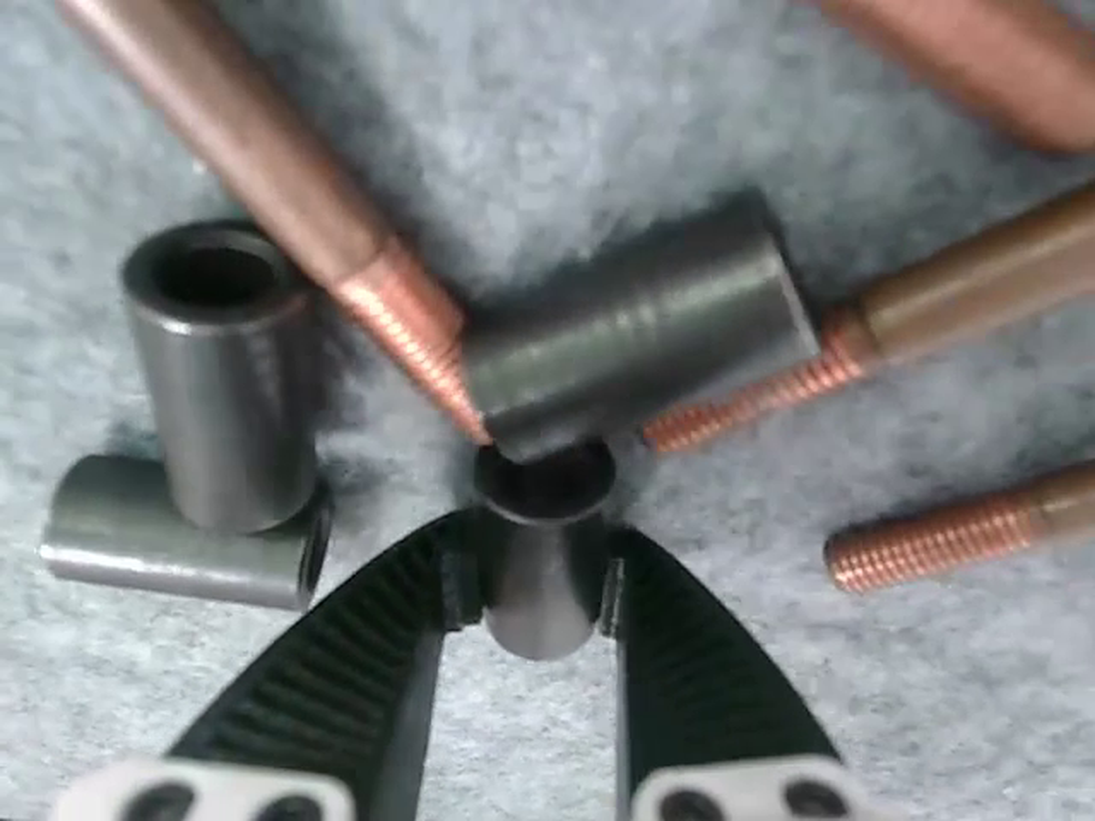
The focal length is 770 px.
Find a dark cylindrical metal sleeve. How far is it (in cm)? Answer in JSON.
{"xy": [223, 317], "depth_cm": 8.6}
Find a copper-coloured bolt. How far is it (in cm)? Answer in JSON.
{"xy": [1047, 512], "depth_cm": 11.0}
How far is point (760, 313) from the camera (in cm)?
8.4
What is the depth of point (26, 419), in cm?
11.8
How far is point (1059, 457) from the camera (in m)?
0.11
